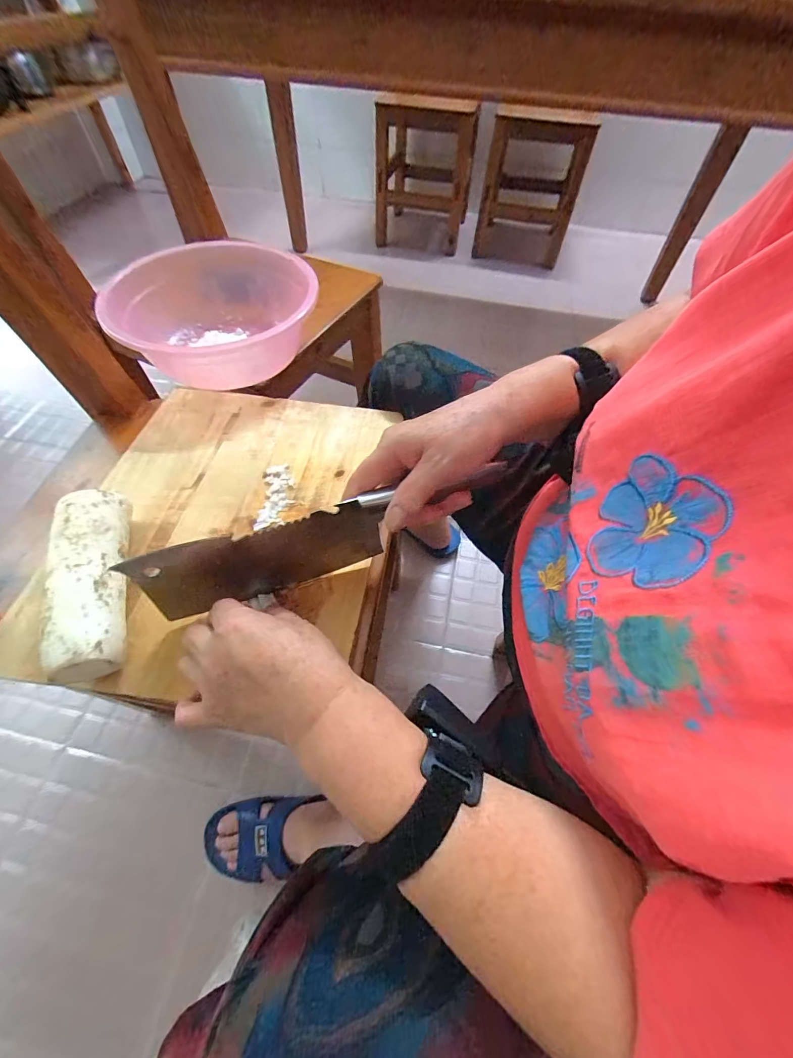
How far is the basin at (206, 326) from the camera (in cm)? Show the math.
Endpoints: (94, 303), (316, 303)
Actual size: about 29.7 cm
Size in the image = 316 - 94 = 222 px
Focal length: about 390 px
Distance from the camera = focal length * actual size / size in the image = 390 * 29.7 / 222 = 52.2 cm
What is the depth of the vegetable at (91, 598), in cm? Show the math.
Endpoints: (93, 489), (80, 683)
Actual size: about 16.2 cm
Size in the image = sqrt((93 - 80)^2 + (683 - 489)^2) = 194 px
Distance from the camera = focal length * actual size / size in the image = 390 * 16.2 / 194 = 32.6 cm
